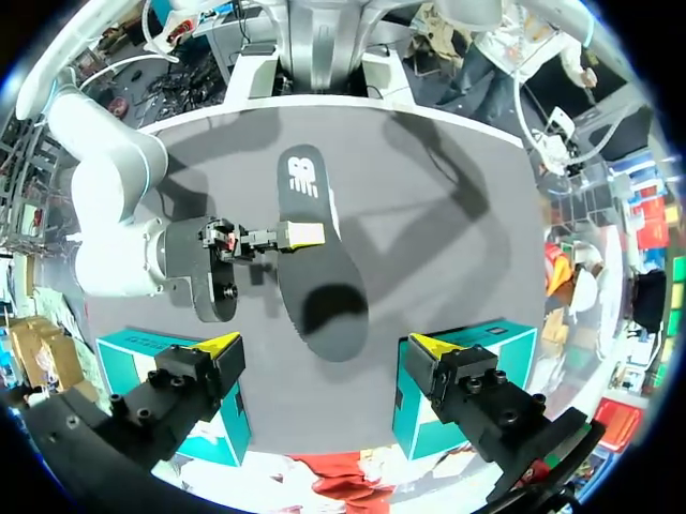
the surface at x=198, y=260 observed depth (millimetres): 197
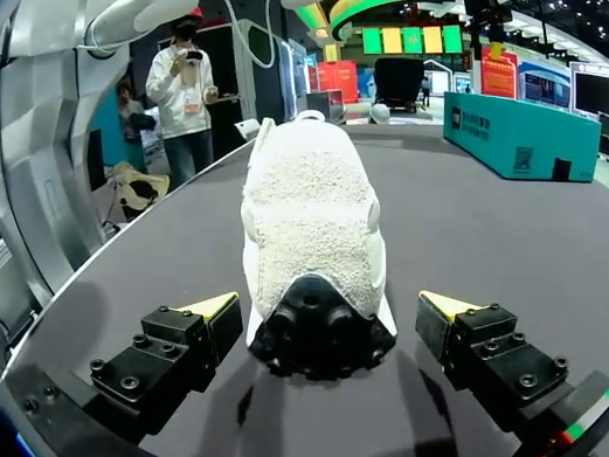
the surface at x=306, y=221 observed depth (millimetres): 90
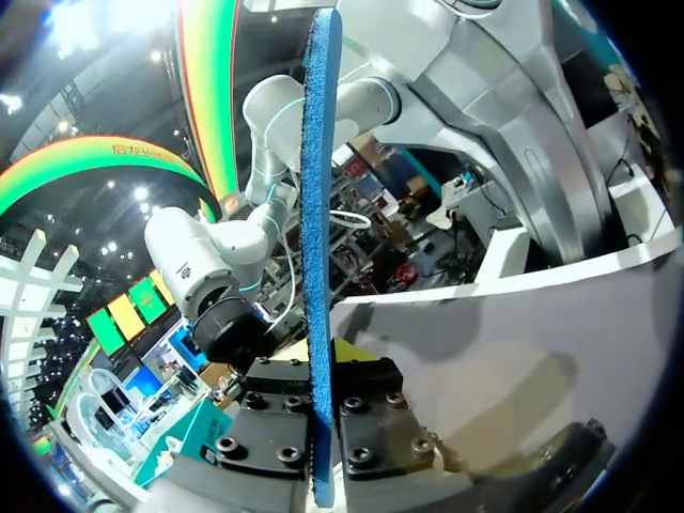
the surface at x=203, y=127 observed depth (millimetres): 3649
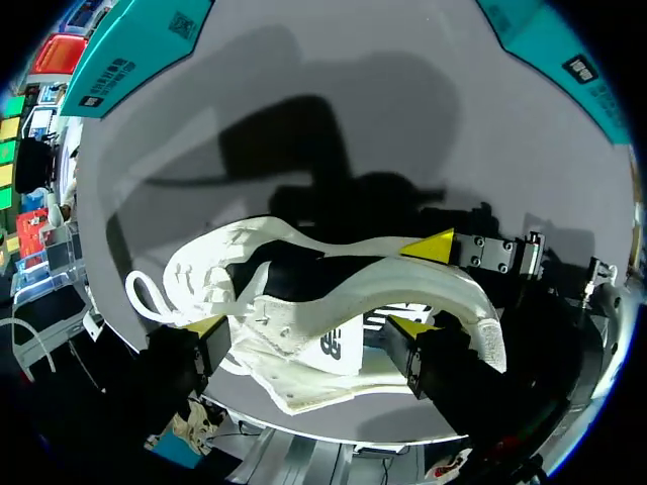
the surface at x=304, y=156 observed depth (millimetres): 174
